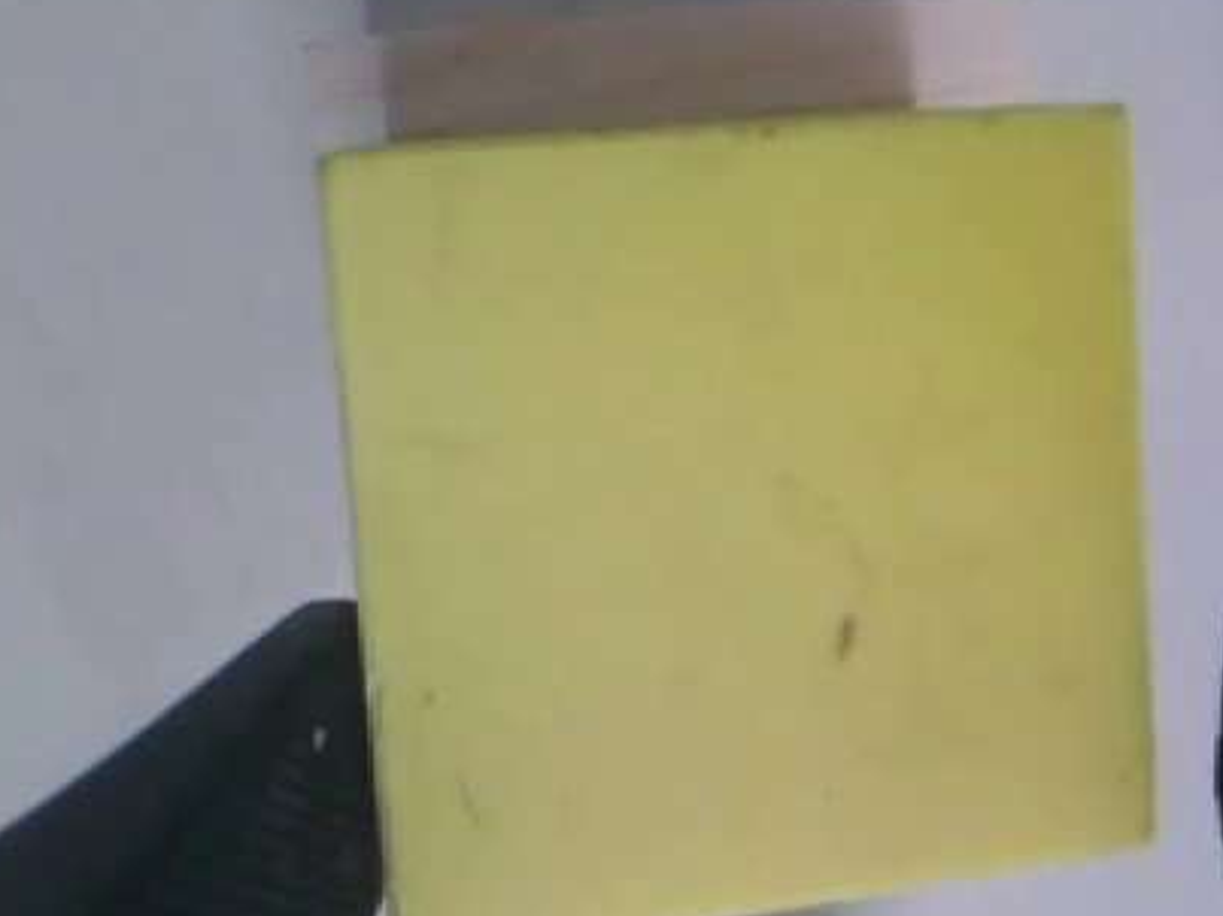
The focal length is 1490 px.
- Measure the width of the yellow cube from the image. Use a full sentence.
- Width-wise, the yellow cube comes in at 5.9cm.
